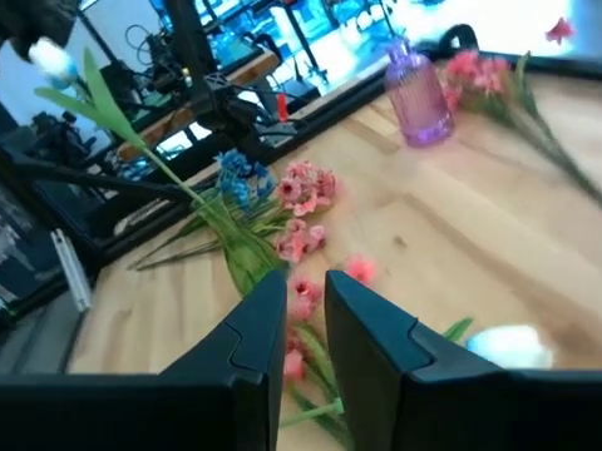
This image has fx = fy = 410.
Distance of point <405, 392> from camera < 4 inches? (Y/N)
Y
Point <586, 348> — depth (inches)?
10.2 inches
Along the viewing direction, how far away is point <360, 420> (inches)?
3.2 inches
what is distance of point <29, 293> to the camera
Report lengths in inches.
35.9 inches
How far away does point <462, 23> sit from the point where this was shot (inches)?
29.8 inches
